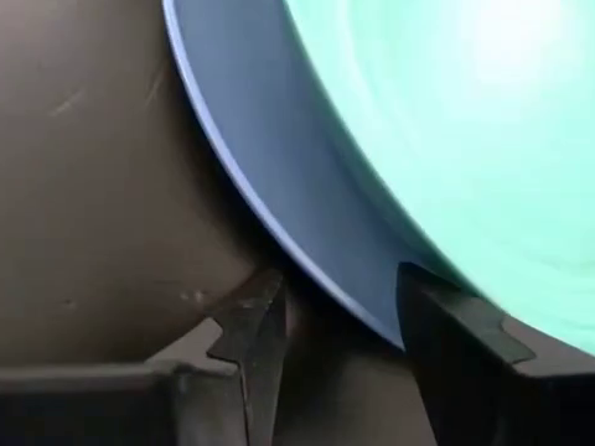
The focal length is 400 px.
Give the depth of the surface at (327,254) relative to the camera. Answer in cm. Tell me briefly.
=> From where the picture was taken, the surface at (327,254) is about 11.9 centimetres away.
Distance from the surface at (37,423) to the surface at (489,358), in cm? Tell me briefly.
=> From the surface at (489,358) to the surface at (37,423) it is 6.0 centimetres.
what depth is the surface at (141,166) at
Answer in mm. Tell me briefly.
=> The distance between the lens and the surface at (141,166) is 121 millimetres.
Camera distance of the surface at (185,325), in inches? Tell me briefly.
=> In this image, the depth of the surface at (185,325) is roughly 4.4 inches.
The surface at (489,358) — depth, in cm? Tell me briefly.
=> The distance from the camera to the surface at (489,358) is 6.3 centimetres.
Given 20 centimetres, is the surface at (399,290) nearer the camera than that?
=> Yes
